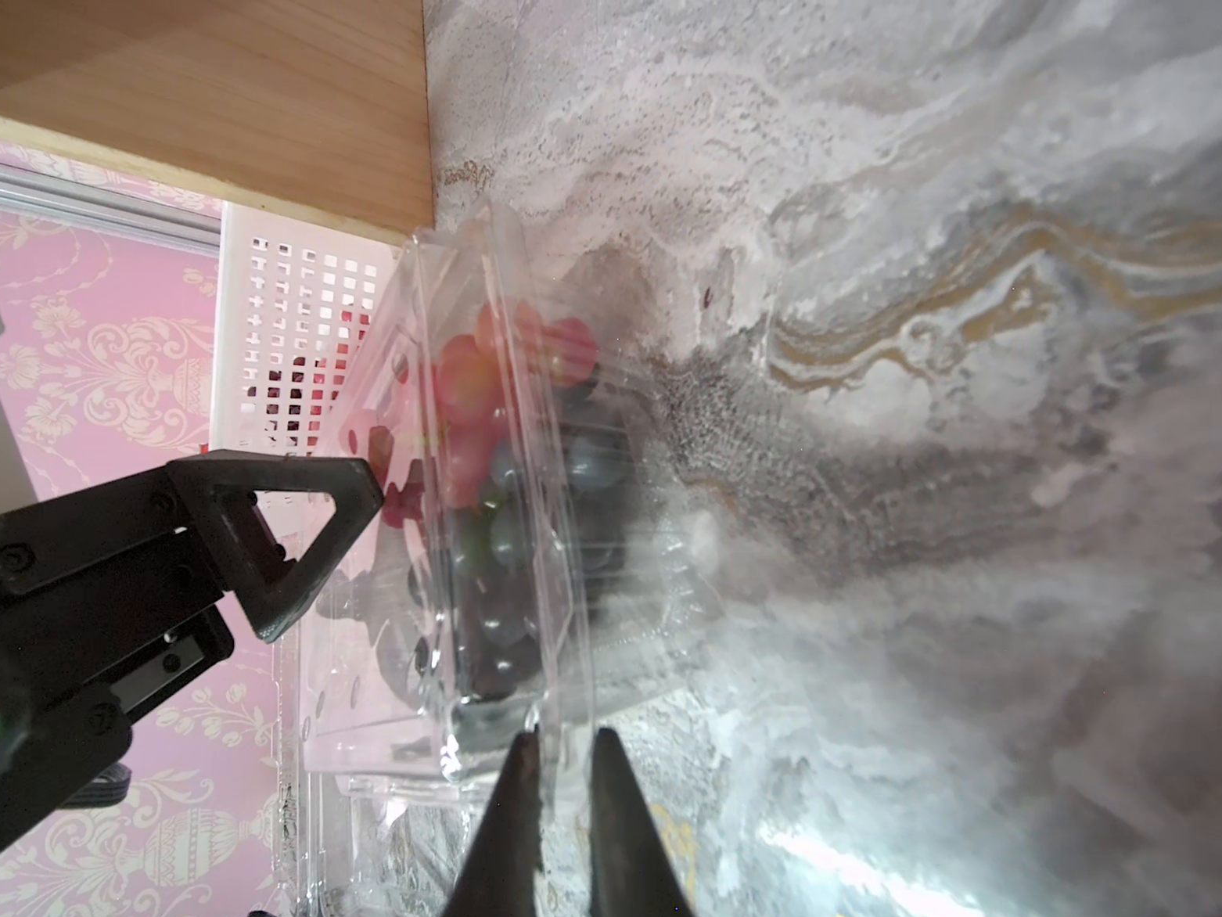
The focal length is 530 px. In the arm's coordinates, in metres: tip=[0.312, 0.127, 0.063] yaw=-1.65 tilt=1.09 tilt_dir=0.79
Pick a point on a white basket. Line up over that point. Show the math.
White basket: at (304, 275)
Spot straight below the gripper: (754, 708)
Offset right in the picture ≈ -0.269 m
Offset up in the picture ≈ 0.191 m
Picture right, in the arm's axes = (cos(yaw), sin(yaw)) = (cos(-1.65), sin(-1.65)) = (-0.079, -0.997)
Picture up, in the arm's axes = (-sin(yaw), cos(yaw)) = (0.997, -0.079)
Move = offset right · picture right + offset up · picture up = -0.269 · (-0.079, -0.997) + 0.191 · (0.997, -0.079) = (0.212, 0.253) m
Goal = tip + move = (0.312, 0.127) + (0.212, 0.253) = (0.524, 0.380) m
Distance to move = √(0.212² + 0.253²) = 0.330 m
Already lined up (within 0.02 m)? 0.330 ≥ 0.02, so no
